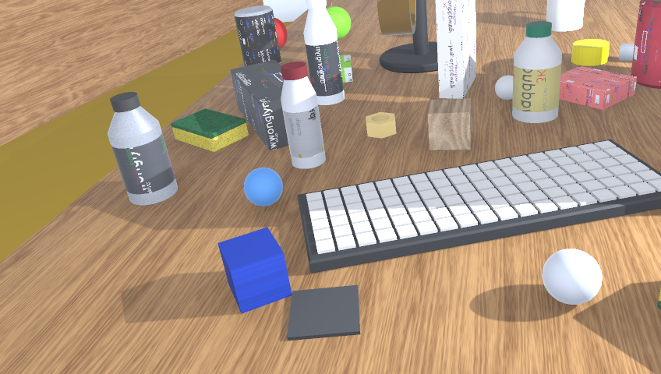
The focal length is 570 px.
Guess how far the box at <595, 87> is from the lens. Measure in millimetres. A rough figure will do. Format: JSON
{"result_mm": 746}

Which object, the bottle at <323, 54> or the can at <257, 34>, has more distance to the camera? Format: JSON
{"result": "can"}

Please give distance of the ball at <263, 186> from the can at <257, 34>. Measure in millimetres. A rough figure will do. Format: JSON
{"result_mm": 553}

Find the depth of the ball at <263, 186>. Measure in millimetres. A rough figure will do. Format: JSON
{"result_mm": 606}

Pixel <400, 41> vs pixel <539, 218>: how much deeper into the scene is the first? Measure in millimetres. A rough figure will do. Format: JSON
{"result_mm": 648}

